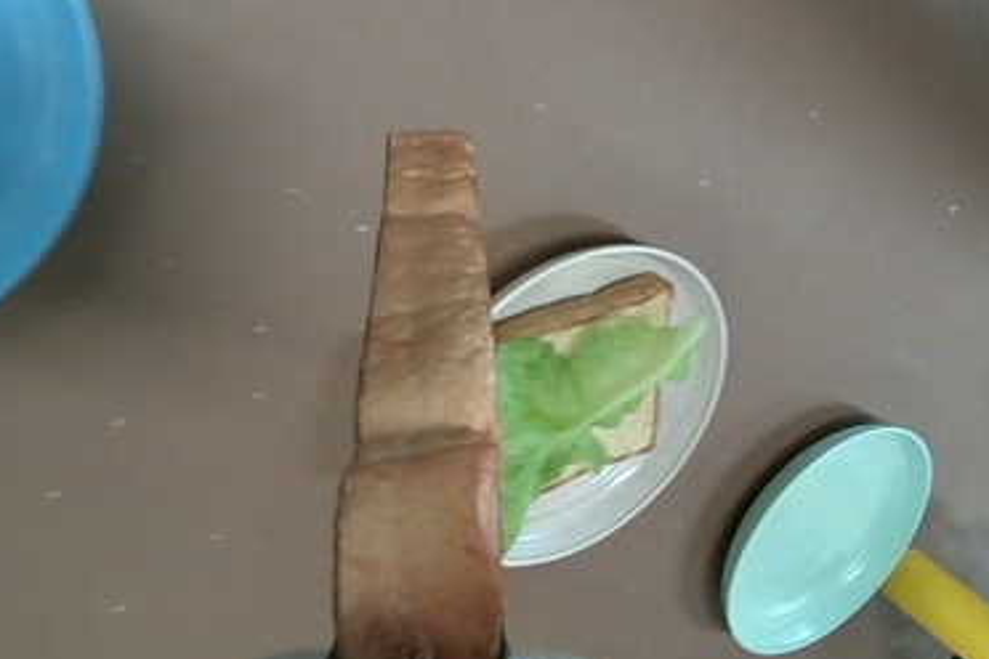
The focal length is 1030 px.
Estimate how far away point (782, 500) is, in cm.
71.4
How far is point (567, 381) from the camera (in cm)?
52.0
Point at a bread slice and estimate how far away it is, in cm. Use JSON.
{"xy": [418, 583], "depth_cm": 11.5}
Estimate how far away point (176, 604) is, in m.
0.498
